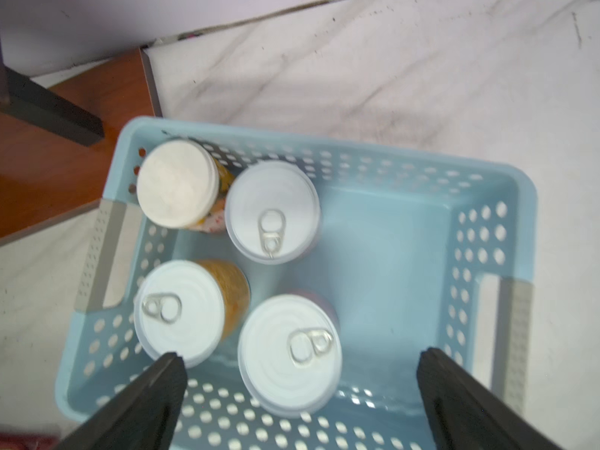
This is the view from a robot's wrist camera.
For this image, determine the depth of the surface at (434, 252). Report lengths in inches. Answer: 9.3 in
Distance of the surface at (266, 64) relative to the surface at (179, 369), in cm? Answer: 29.0 cm
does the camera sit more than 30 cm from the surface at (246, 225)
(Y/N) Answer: N
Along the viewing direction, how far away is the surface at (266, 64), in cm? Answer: 28.5 cm
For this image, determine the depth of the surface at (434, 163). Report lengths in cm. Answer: 16.8 cm
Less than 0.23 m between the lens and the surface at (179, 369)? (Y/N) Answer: Y
